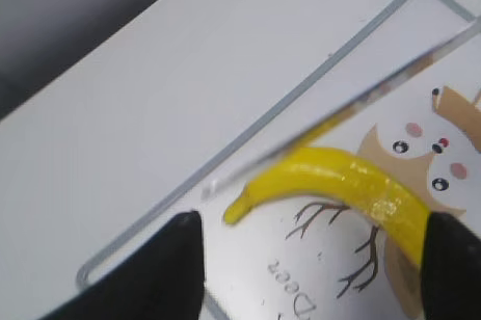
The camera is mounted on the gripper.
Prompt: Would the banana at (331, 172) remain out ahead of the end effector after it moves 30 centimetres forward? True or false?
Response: false

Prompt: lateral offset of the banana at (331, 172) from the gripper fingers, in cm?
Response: right by 1.6 centimetres

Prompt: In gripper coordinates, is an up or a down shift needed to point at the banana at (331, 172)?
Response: down

